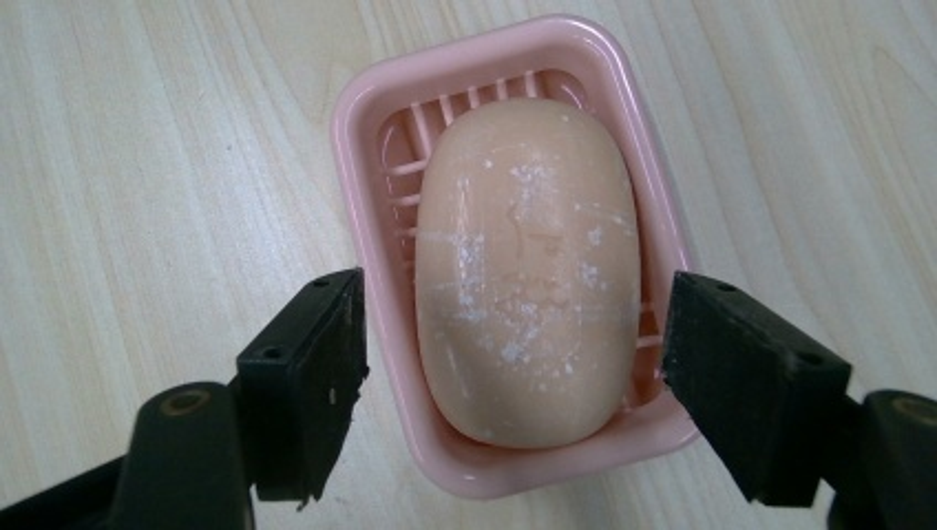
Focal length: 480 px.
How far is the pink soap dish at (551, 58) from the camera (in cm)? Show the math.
Physical size ≈ 12.1 cm
Opposite edges: (460, 40), (582, 474)
Size in pixels = √((582 − 460)² + (474 − 40)²) = 451 px
Distance from the camera = focal length × physical size ÷ size in pixels = 480 × 12.1 ÷ 451 = 12.9 cm
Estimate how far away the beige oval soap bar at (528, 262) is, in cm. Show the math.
Physical size ≈ 8.9 cm
Opposite edges: (528, 100), (528, 447)
Size in pixels = 447 − 100 = 347 px
Distance from the camera = focal length × physical size ÷ size in pixels = 480 × 8.9 ÷ 347 = 12.3 cm
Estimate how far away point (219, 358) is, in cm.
16.3
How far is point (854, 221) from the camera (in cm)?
15.6
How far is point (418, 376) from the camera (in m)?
0.128
